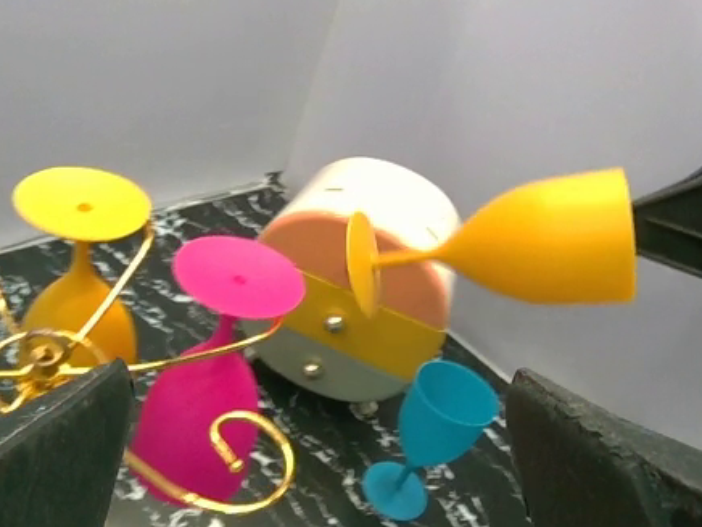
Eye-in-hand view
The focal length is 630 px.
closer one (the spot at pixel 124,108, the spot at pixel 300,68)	the spot at pixel 124,108
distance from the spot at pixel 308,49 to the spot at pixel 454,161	31.1 centimeters
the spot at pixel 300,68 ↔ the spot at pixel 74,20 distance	39.8 centimeters
